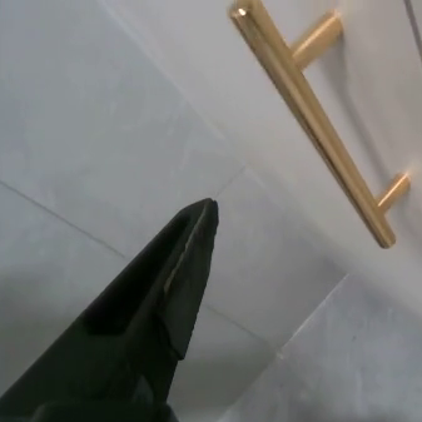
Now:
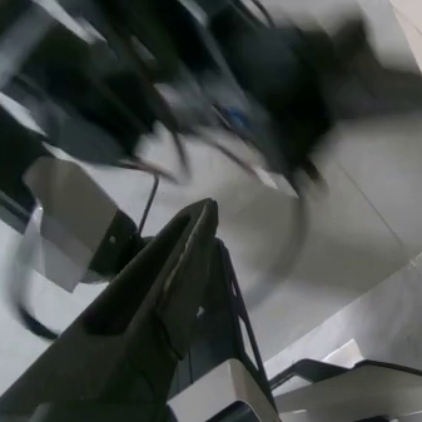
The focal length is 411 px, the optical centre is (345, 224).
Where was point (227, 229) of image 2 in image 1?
hidden
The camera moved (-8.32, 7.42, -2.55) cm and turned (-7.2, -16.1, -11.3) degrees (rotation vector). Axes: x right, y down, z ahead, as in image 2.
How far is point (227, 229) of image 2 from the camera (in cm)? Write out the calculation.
Match in image 1: hidden, so can't triangulate
Depth by eye ≈ 71.8 cm
